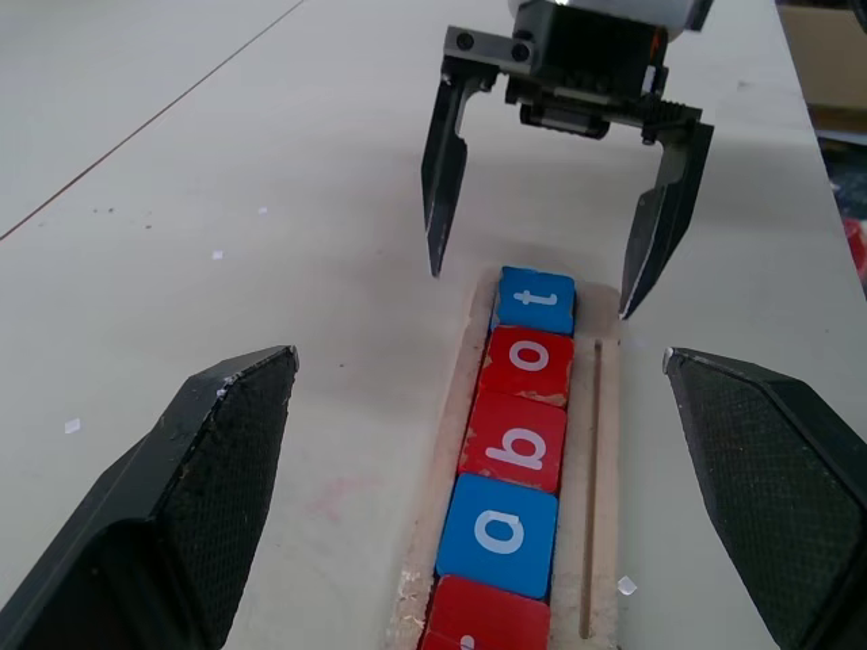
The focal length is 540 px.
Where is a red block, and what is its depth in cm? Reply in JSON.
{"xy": [484, 626], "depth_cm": 13.8}
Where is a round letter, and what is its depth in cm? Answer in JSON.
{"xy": [497, 532], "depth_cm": 15.5}
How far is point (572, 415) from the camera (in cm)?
18.6
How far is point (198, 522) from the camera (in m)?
0.064
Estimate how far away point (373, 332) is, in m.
0.216
